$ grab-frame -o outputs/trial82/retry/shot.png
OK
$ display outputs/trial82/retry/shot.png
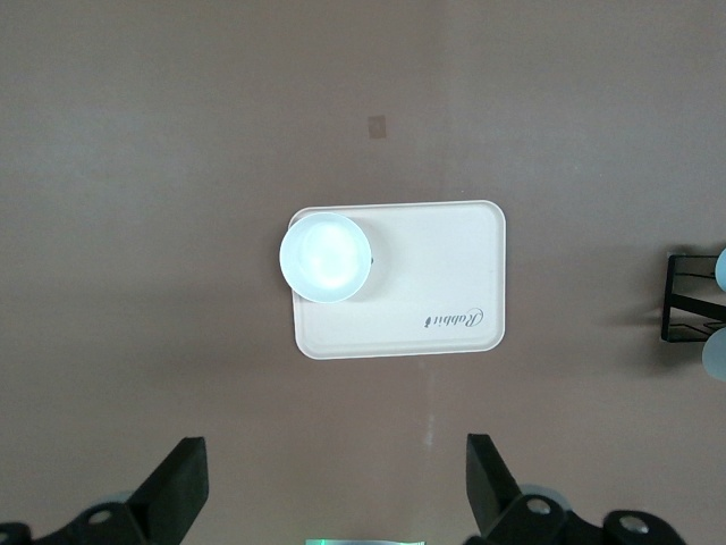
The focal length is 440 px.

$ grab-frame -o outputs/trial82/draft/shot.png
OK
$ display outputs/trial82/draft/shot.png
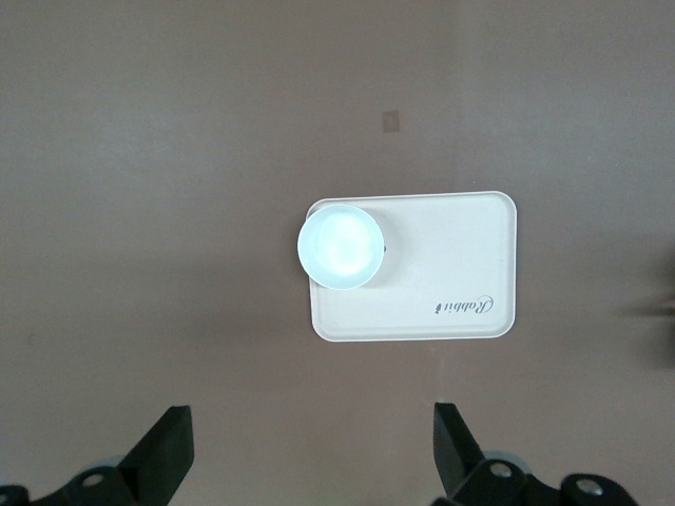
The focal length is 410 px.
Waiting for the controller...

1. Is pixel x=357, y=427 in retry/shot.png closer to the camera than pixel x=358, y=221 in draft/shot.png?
No
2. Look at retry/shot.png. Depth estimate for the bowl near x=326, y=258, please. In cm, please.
~60.9 cm
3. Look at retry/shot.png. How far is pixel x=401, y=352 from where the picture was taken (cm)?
~65.1 cm
